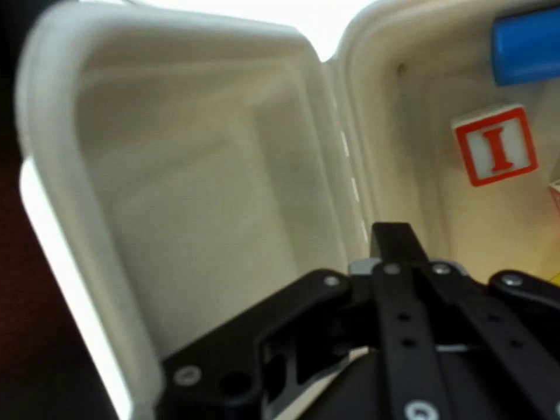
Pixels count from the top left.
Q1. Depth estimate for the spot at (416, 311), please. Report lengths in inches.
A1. 3.9 inches, roughly.

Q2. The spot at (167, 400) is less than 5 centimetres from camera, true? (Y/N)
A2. N

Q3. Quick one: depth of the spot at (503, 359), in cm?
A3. It's 8.0 centimetres away.

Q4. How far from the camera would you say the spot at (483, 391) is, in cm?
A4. I'd say 8.1 centimetres.

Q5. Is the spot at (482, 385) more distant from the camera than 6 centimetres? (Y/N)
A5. Y

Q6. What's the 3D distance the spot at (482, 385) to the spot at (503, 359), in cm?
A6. Approximately 0.7 centimetres.

